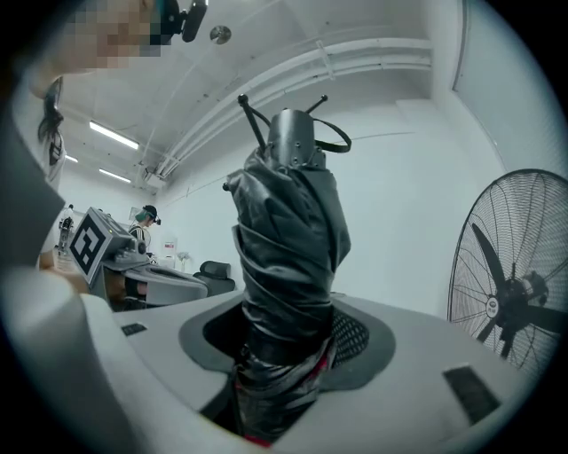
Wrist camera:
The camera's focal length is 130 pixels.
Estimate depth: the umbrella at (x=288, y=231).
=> 2.6 in
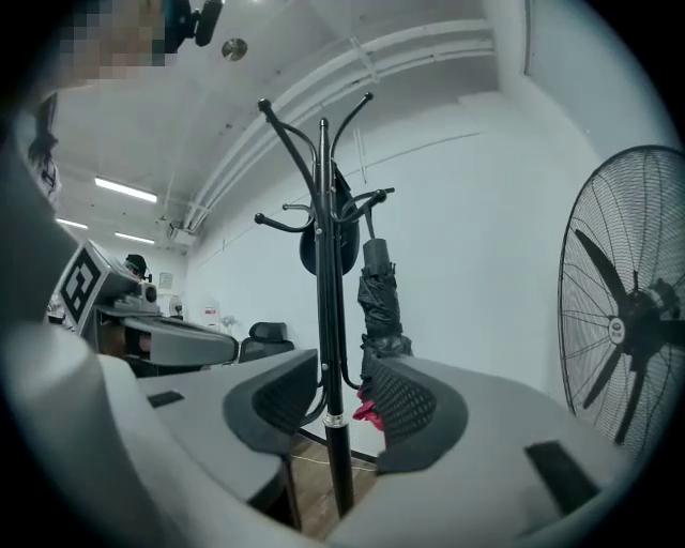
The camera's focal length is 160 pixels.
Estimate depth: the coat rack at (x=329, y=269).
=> 11.7 in
